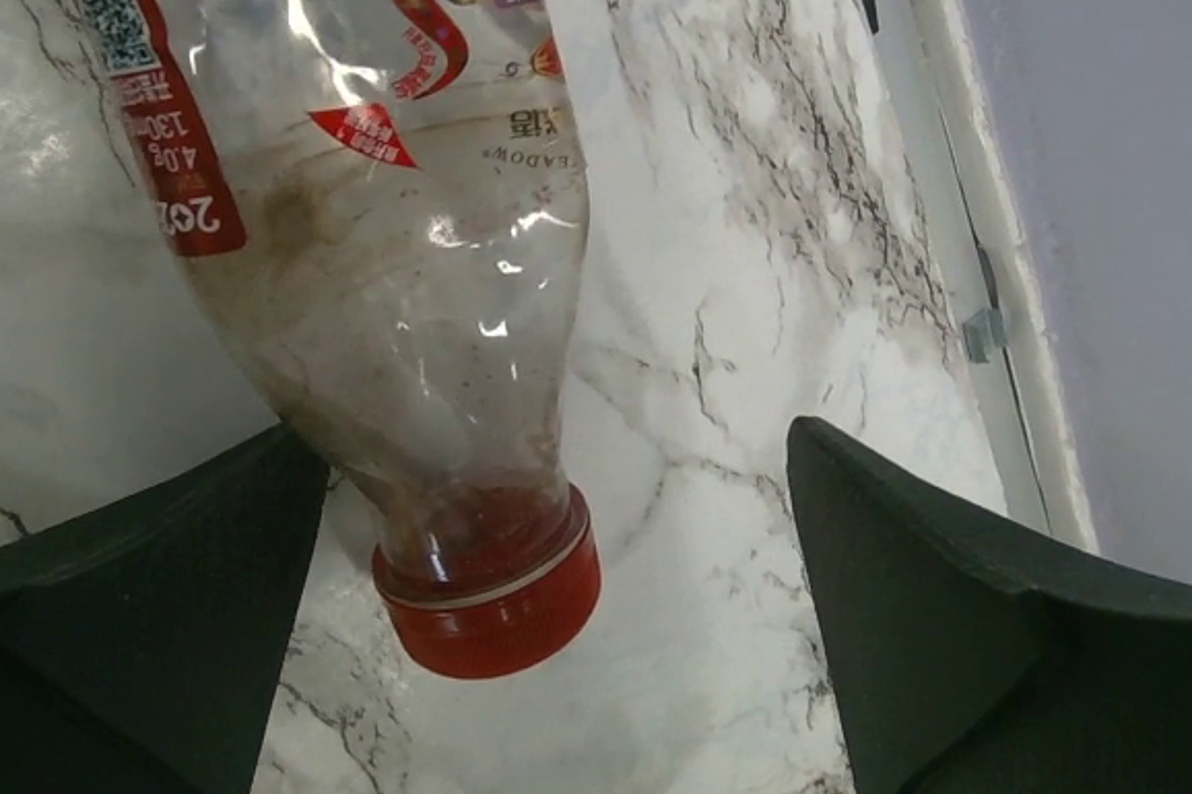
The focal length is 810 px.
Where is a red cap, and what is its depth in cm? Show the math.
Location: (500, 636)
Edge pixels: (395, 628), (599, 562)
Size in the image = sqrt((599 - 395)**2 + (628 - 562)**2) = 214 px
Physical size ~ 3.8 cm
Distance from the camera = focal length * physical size / size in the image = 810 * 3.8 / 214 = 14.4 cm
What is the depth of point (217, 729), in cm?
10.4
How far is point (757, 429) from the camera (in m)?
0.21
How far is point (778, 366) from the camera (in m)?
0.21
